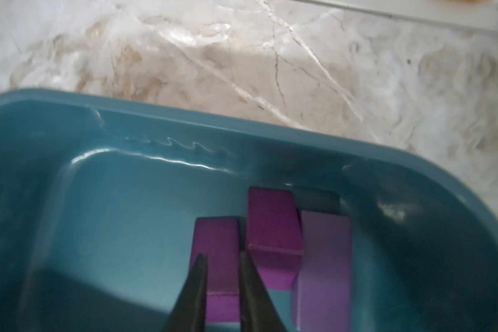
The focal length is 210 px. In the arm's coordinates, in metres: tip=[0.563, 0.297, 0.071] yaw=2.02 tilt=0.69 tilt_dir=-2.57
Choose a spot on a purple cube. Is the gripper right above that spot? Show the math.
Purple cube: at (216, 241)
Spot straight below the gripper: (229, 249)
Offset right in the picture ≈ -0.008 m
Offset up in the picture ≈ 0.004 m
Picture right, in the arm's axes = (cos(yaw), sin(yaw)) = (cos(2.02), sin(2.02)) = (-0.434, 0.901)
Picture up, in the arm's axes = (-sin(yaw), cos(yaw)) = (-0.901, -0.434)
Move = offset right × picture right + offset up × picture up = -0.008 × (-0.434, 0.901) + 0.004 × (-0.901, -0.434) = (0.000, -0.009) m
Target = tip + move = (0.563, 0.297) + (0.000, -0.009) = (0.563, 0.288) m
Length of the move = √(0.000² + (-0.009)²) = 0.009 m
Lined up (within 0.02 m)? 0.009 < 0.02, so yes
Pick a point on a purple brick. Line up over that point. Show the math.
Purple brick: at (321, 292)
Spot straight below the gripper: (229, 249)
Offset right in the picture ≈ 0.050 m
Offset up in the picture ≈ -0.019 m
Picture right, in the arm's axes = (cos(yaw), sin(yaw)) = (cos(2.02), sin(2.02)) = (-0.434, 0.901)
Picture up, in the arm's axes = (-sin(yaw), cos(yaw)) = (-0.901, -0.434)
Move = offset right × picture right + offset up × picture up = 0.050 × (-0.434, 0.901) + (-0.019) × (-0.901, -0.434) = (-0.005, 0.053) m
Target = tip + move = (0.563, 0.297) + (-0.005, 0.053) = (0.558, 0.350) m
Length of the move = √((-0.005)² + 0.053²) = 0.053 m
Lined up to begin with (within 0.02 m)? 0.053 ≥ 0.02, so no
